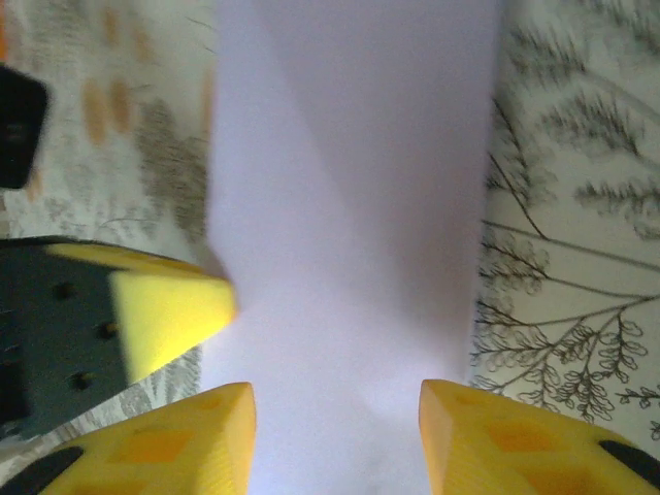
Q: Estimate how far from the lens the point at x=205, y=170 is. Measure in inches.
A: The depth is 6.7 inches.
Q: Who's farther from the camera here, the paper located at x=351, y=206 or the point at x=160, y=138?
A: The more distant is the point at x=160, y=138.
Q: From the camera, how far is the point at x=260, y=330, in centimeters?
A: I'd estimate 15.6 centimeters.
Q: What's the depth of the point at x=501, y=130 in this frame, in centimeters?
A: It's about 8.6 centimeters away.
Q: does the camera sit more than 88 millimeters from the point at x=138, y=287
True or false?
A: True.
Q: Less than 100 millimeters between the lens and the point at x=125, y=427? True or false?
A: True.
